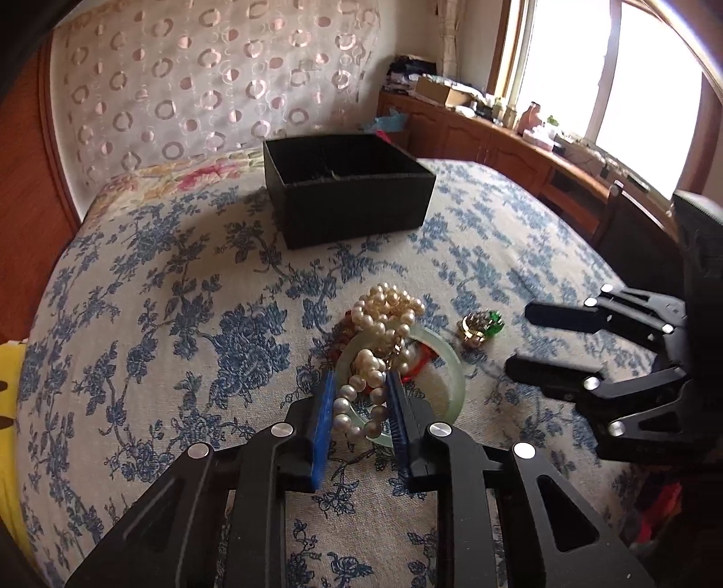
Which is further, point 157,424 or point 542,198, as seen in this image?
point 542,198

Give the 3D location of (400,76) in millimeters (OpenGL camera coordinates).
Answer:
(301, 1766, -1563)

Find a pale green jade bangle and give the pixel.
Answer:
[452,375]

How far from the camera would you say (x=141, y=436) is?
0.350 ft

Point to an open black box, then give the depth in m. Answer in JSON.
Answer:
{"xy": [348, 190], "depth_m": 0.191}

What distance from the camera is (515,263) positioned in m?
0.240

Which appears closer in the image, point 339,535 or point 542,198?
point 339,535

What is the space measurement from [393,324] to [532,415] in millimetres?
108

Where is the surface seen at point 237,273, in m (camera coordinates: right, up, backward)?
(-0.092, 0.026, -0.192)

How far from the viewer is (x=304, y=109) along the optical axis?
163.0cm

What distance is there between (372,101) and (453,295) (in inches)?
89.46

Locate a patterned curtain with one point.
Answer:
(203, 91)

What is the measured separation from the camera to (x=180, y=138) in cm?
134.6

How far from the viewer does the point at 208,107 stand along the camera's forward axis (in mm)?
1293

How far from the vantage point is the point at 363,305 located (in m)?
0.167

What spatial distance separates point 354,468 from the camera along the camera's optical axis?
119mm

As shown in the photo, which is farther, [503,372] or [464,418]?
[503,372]

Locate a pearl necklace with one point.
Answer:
(384, 316)

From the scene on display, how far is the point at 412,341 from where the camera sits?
0.529 feet

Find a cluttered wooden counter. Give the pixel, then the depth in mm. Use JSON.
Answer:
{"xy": [519, 140], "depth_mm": 1027}

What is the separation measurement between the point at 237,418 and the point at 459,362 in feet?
0.412

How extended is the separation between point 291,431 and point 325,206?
0.163m
